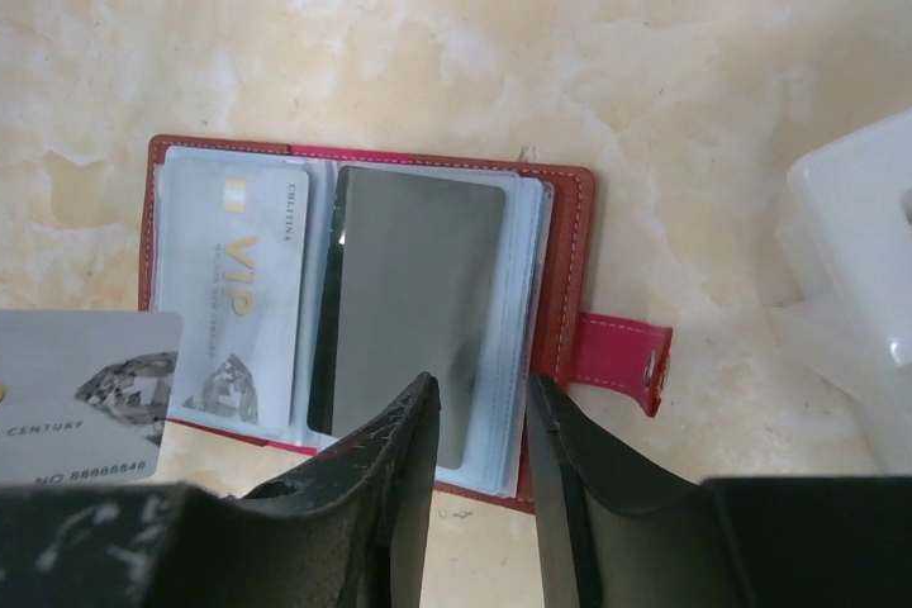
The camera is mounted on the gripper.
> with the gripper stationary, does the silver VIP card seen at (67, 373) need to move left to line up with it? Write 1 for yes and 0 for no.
0
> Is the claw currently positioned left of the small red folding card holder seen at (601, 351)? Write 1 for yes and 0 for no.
1
